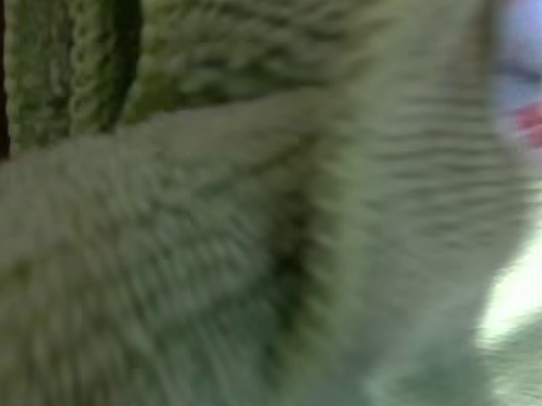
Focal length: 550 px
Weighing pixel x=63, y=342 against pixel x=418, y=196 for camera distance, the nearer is pixel x=63, y=342.
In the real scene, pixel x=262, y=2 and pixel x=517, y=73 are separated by 46 millimeters, point to point.
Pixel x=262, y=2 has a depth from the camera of 87 millimeters.
